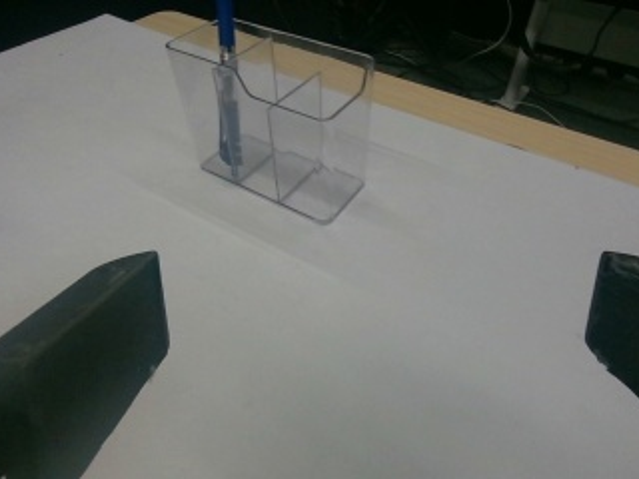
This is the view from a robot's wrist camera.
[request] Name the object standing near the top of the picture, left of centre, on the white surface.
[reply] It is a clear plastic organiser with divided compartments.
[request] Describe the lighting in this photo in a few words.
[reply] Dim, with a dark background.
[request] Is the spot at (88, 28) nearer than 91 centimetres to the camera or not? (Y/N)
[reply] Y.
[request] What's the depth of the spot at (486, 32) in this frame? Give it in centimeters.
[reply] 183.8 centimetres.
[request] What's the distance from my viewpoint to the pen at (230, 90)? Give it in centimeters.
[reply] 27.0 centimetres.
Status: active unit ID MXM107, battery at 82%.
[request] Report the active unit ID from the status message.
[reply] MXM107
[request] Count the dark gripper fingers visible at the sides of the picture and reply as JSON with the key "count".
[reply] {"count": 2}
